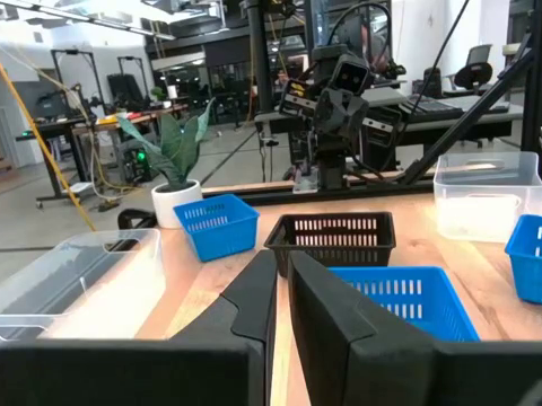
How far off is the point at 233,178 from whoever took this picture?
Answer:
roughly 4.25 m
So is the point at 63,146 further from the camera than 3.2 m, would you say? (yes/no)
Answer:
yes
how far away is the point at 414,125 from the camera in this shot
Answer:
roughly 1.08 m
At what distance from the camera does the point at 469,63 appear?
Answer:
roughly 4.17 m
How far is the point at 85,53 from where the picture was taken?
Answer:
roughly 4.74 m
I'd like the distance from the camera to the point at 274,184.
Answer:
roughly 0.87 m
